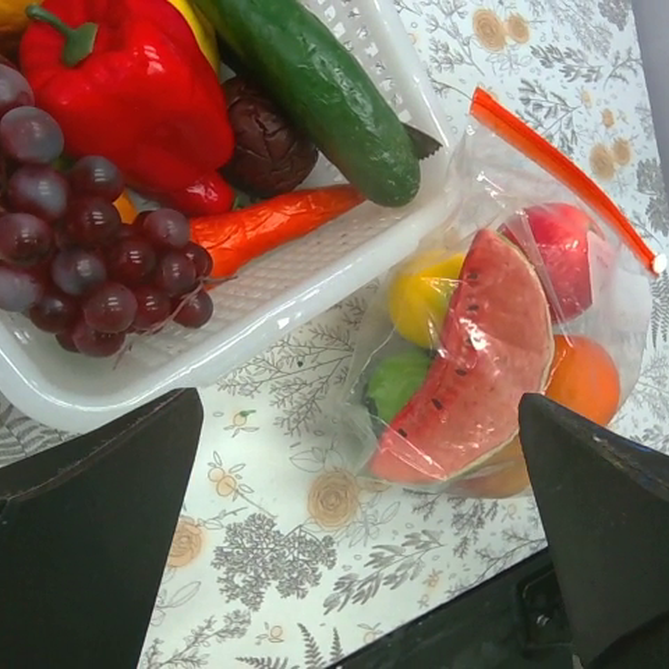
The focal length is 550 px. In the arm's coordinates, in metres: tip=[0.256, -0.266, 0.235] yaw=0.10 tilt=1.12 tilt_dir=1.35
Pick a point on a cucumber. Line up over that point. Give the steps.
Cucumber: at (291, 55)
Going straight down, the gripper lands at: (166, 413)
Error right in the picture ≈ 0.024 m
Error up in the picture ≈ 0.178 m
Picture right, in the arm's axes = (cos(yaw), sin(yaw)) = (cos(0.10), sin(0.10)) = (0.995, 0.100)
Picture up, in the arm's axes = (-sin(yaw), cos(yaw)) = (-0.100, 0.995)
Move = error right × picture right + error up × picture up = 0.024 × (0.995, 0.100) + 0.178 × (-0.100, 0.995) = (0.006, 0.180) m
Target = tip + move = (0.256, -0.266) + (0.006, 0.180) = (0.262, -0.086) m
Distance to move = √(0.006² + 0.180²) = 0.180 m
Lined up before moving (within 0.02 m)? 0.180 ≥ 0.02, so no
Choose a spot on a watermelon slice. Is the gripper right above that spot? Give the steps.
Watermelon slice: at (495, 354)
Going straight down, the gripper lands at: (166, 413)
Error right in the picture ≈ 0.134 m
Error up in the picture ≈ 0.031 m
Picture right, in the arm's axes = (cos(yaw), sin(yaw)) = (cos(0.10), sin(0.10)) = (0.995, 0.100)
Picture up, in the arm's axes = (-sin(yaw), cos(yaw)) = (-0.100, 0.995)
Move = error right × picture right + error up × picture up = 0.134 × (0.995, 0.100) + 0.031 × (-0.100, 0.995) = (0.130, 0.044) m
Target = tip + move = (0.256, -0.266) + (0.130, 0.044) = (0.386, -0.222) m
Distance to move = √(0.130² + 0.044²) = 0.137 m
Lined up (within 0.02 m)? 0.137 ≥ 0.02, so no
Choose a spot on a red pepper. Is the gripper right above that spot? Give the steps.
Red pepper: at (120, 73)
Going straight down, the gripper lands at: (166, 413)
Error right in the picture ≈ -0.055 m
Error up in the picture ≈ 0.130 m
Picture right, in the arm's axes = (cos(yaw), sin(yaw)) = (cos(0.10), sin(0.10)) = (0.995, 0.100)
Picture up, in the arm's axes = (-sin(yaw), cos(yaw)) = (-0.100, 0.995)
Move = error right × picture right + error up × picture up = -0.055 × (0.995, 0.100) + 0.130 × (-0.100, 0.995) = (-0.068, 0.124) m
Target = tip + move = (0.256, -0.266) + (-0.068, 0.124) = (0.188, -0.142) m
Distance to move = √((-0.068)² + 0.124²) = 0.141 m
Lined up (within 0.02 m)? 0.141 ≥ 0.02, so no
